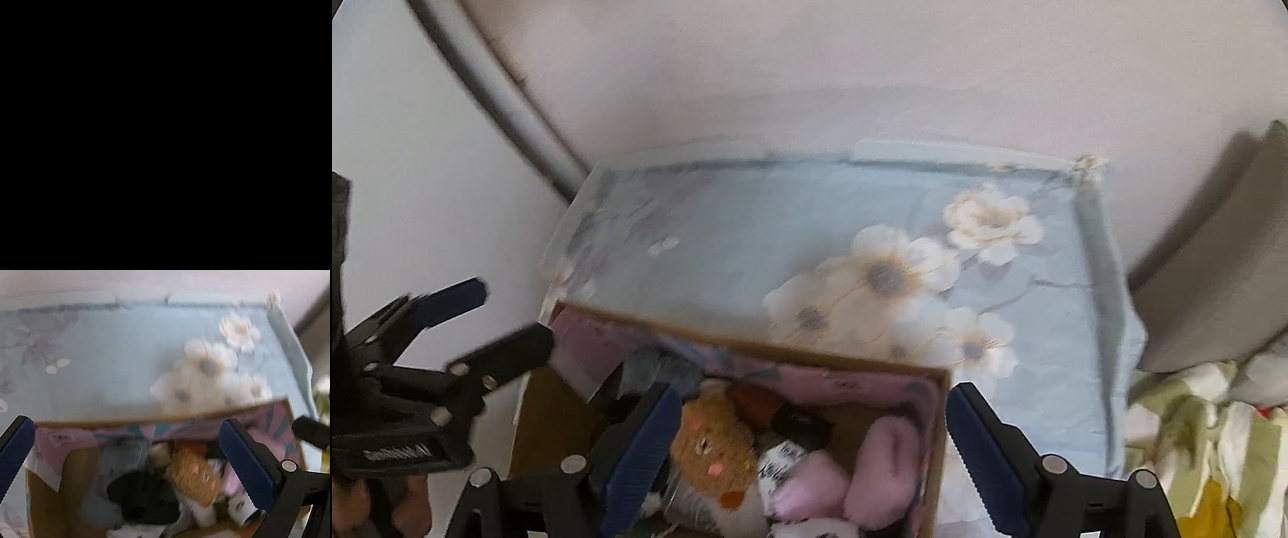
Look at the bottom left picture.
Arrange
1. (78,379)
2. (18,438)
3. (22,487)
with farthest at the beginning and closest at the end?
(78,379) → (22,487) → (18,438)

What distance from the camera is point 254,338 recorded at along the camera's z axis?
45.2cm

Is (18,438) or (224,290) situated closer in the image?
(18,438)

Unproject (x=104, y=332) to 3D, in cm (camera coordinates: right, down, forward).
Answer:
(-11.3, -13.6, 39.1)

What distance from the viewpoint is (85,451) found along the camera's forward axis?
0.298 m

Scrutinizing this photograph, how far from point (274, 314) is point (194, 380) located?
10.77 inches

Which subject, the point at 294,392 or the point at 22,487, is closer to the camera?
the point at 22,487

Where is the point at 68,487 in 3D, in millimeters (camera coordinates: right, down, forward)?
(-129, 125, 278)

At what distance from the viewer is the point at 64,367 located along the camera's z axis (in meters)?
0.370

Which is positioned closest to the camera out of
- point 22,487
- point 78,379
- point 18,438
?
point 18,438

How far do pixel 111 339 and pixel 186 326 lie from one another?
0.149m

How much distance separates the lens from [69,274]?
26.4cm

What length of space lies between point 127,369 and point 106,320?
10.2cm

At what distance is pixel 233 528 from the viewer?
0.938 ft

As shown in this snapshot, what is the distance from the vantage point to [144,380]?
39.7 centimetres

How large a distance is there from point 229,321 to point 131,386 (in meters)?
0.242

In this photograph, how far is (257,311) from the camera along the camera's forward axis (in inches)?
17.87

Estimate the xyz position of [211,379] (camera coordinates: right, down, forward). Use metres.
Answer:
(0.091, -0.047, 0.425)

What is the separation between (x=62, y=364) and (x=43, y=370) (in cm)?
3.9

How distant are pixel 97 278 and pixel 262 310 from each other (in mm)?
386

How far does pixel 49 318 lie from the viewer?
0.341 m

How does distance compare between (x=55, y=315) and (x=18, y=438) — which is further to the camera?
(x=55, y=315)

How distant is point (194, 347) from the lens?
422 millimetres
